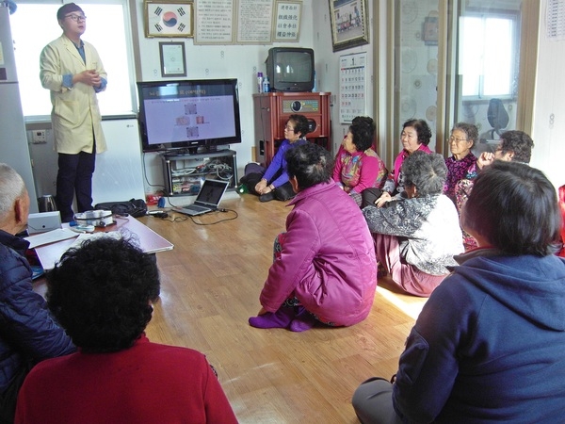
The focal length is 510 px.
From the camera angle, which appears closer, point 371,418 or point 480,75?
point 371,418

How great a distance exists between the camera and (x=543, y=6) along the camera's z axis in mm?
3043

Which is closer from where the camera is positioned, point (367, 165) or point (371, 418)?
point (371, 418)

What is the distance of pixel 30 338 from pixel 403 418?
0.98 m

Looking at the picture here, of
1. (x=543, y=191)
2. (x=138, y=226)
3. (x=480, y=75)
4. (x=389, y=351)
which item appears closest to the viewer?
(x=543, y=191)

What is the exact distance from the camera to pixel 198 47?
5.46 m

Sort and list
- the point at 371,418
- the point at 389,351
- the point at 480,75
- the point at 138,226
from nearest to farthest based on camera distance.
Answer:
the point at 371,418
the point at 389,351
the point at 138,226
the point at 480,75

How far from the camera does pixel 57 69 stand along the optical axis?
407 cm

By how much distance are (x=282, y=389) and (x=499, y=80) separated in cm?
275

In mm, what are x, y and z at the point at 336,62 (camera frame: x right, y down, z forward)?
(581, -1603, 5512)

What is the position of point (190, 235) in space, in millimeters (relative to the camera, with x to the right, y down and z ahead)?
(-718, 180, 4016)

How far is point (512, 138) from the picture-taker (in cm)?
306

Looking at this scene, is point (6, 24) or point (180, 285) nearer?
point (180, 285)

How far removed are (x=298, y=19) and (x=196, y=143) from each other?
1878mm

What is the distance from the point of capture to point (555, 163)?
10.2ft

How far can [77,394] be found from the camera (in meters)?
0.85

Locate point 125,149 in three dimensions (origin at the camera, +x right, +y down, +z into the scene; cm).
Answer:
(-151, -60, 493)

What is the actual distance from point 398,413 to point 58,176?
3814 millimetres

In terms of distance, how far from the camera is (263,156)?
19.0 feet

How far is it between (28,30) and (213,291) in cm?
356

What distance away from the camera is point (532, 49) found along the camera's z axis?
314cm

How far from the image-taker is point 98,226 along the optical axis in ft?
8.99

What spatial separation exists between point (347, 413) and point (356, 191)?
278cm
